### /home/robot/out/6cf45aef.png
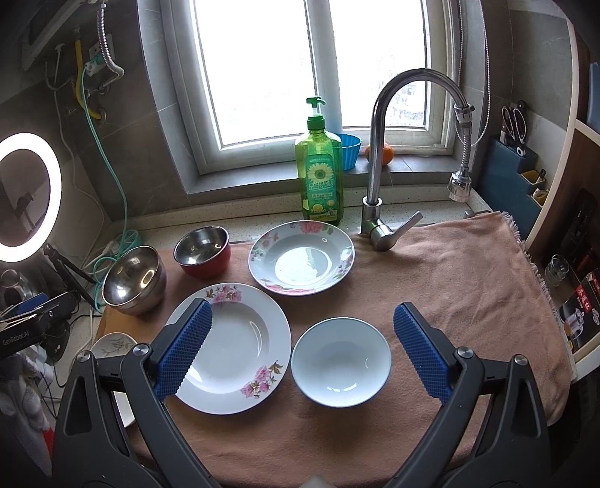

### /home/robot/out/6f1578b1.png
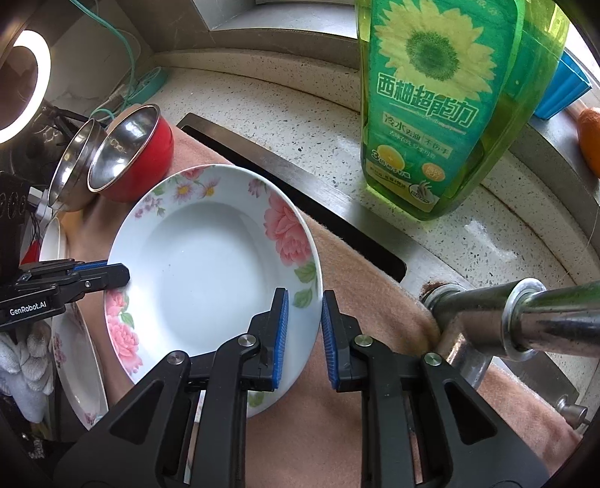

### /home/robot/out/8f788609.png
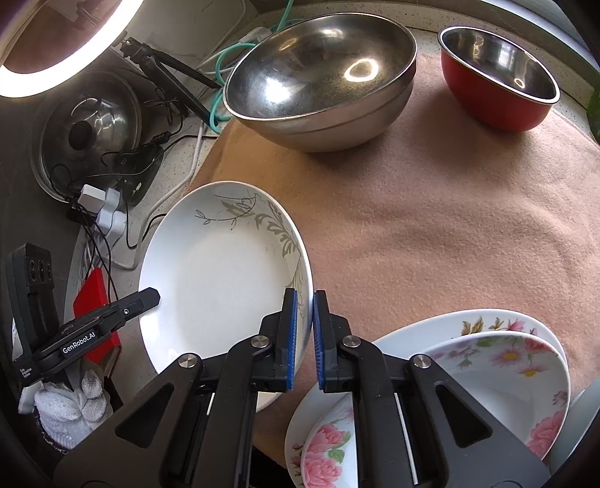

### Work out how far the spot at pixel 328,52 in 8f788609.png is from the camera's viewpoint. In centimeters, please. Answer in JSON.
{"estimate_cm": 14.4}

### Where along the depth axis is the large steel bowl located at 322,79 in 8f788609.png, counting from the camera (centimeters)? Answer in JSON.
{"estimate_cm": 15.1}

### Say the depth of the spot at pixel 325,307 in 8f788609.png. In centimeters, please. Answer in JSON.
{"estimate_cm": 10.0}

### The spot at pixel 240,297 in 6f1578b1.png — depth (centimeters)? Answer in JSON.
{"estimate_cm": 14.6}

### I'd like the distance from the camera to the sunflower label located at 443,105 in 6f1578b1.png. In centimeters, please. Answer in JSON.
{"estimate_cm": 6.9}

